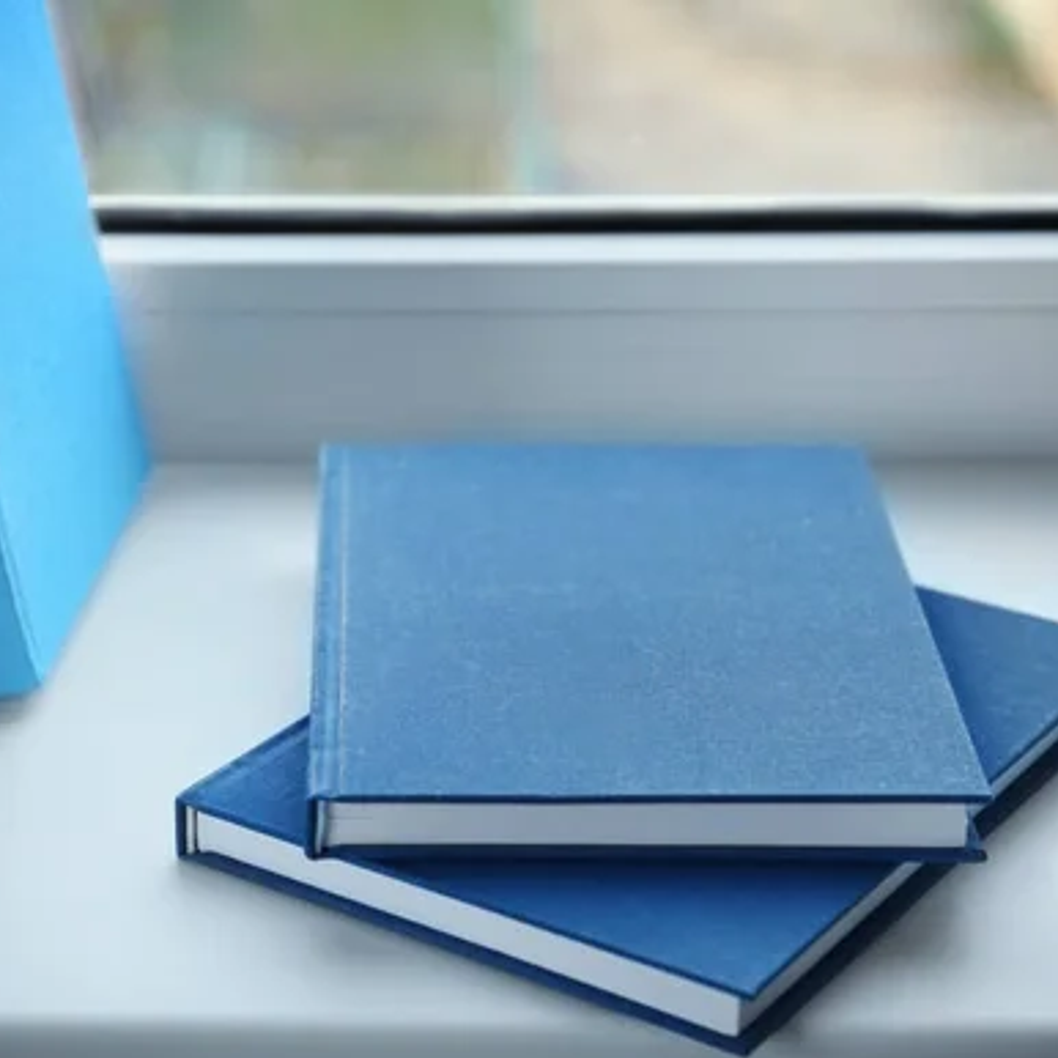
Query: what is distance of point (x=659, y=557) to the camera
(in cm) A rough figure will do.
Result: Roughly 99cm.
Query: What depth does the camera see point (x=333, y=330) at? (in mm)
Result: Estimated at 1115mm.
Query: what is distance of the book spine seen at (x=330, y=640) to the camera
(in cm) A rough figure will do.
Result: 95cm from the camera.
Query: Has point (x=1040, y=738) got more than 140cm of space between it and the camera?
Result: No.
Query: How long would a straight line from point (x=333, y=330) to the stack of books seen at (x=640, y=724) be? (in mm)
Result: Around 247mm, point to point.
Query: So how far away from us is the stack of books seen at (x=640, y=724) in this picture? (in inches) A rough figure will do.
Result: It's 36in away.
